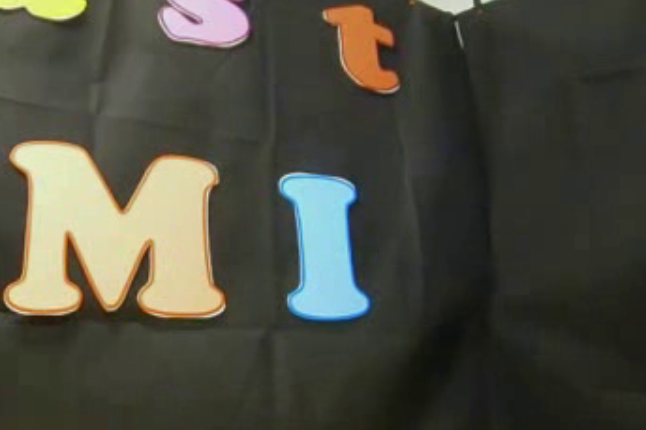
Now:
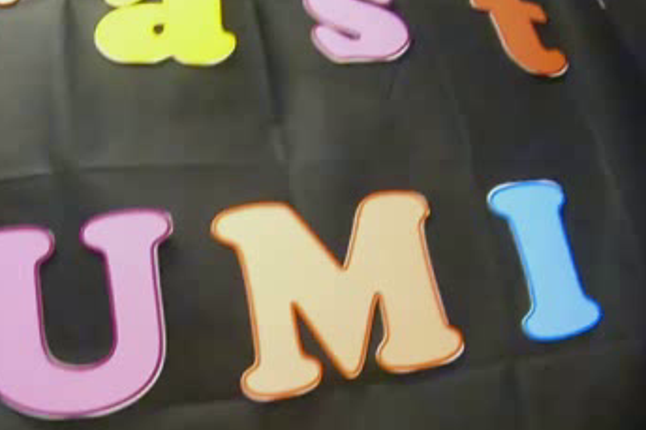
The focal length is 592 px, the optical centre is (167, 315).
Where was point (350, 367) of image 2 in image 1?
[109, 300]
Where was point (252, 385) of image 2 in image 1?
[13, 298]
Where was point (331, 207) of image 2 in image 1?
[126, 159]
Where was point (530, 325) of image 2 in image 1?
[295, 302]
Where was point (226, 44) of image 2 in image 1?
[76, 5]
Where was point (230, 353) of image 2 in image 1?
[0, 268]
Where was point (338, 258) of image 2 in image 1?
[121, 203]
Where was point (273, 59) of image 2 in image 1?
[116, 26]
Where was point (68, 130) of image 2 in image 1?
out of view
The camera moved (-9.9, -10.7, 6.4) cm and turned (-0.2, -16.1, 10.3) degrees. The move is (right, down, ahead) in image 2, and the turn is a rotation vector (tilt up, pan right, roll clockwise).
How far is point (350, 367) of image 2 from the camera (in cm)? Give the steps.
Match in image 1: (109, 300)
Lens distortion: too large to triangulate
Depth by eye ≈ 75.7 cm
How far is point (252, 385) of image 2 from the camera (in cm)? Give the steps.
Match in image 1: (13, 298)
Lens distortion: too large to triangulate
Depth by eye ≈ 74.6 cm
